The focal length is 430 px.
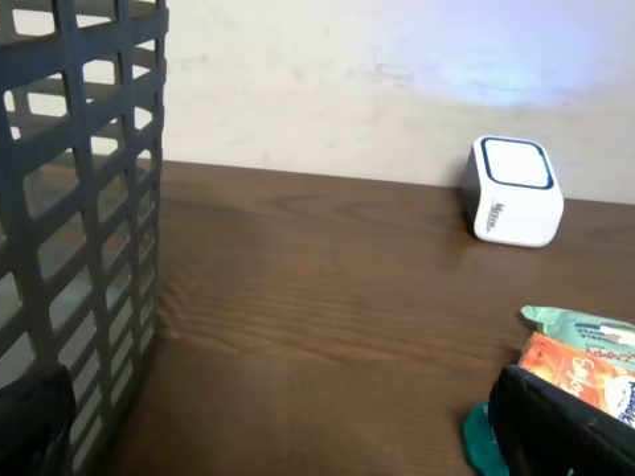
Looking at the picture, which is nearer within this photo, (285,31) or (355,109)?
(285,31)

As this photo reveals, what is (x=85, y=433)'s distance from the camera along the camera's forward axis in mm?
197

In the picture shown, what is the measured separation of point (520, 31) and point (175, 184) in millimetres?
444

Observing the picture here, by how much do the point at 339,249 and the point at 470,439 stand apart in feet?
0.728

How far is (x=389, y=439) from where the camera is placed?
276 mm

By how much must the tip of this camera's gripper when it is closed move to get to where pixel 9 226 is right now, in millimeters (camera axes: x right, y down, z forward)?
(-72, -37, 12)

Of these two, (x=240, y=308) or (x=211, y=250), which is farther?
(x=211, y=250)

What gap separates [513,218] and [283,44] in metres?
0.327

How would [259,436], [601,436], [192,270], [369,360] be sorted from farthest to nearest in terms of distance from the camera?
[192,270] > [369,360] > [259,436] > [601,436]

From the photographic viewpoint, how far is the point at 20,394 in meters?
0.071

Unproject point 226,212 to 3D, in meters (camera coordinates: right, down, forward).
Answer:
(-0.104, -0.029, 0.484)

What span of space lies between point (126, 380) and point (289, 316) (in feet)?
0.462

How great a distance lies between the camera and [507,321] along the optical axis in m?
0.388

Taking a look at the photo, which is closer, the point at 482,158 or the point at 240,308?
the point at 240,308

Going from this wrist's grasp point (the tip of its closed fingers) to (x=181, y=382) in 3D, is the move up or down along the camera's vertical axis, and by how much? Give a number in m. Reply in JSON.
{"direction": "down", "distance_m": 0.065}

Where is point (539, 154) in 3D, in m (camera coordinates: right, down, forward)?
(0.253, -0.096, 0.515)

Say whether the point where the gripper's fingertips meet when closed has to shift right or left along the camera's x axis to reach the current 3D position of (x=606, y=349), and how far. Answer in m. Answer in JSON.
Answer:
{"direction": "right", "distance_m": 0.224}

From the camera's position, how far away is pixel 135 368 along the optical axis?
0.263 metres

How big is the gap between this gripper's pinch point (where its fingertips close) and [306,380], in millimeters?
220

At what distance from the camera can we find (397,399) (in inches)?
11.88

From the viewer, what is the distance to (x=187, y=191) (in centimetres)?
51.6

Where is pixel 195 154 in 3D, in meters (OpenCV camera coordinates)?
(-0.170, -0.116, 0.583)

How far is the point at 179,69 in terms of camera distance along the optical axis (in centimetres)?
52.1

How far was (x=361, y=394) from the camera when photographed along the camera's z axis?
0.301 m

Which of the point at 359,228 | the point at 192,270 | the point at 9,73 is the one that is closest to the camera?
the point at 9,73

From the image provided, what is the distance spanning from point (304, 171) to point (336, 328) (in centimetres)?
29.9

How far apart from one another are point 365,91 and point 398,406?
385mm
